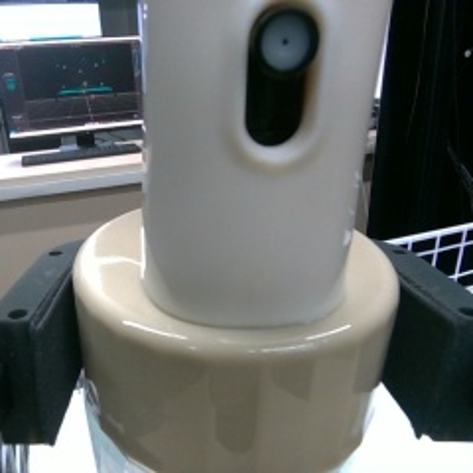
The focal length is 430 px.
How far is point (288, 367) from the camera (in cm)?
6.1
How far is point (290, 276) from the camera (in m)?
0.062
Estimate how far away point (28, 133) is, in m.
1.582
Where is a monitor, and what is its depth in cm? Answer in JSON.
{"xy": [67, 81], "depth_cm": 157.1}
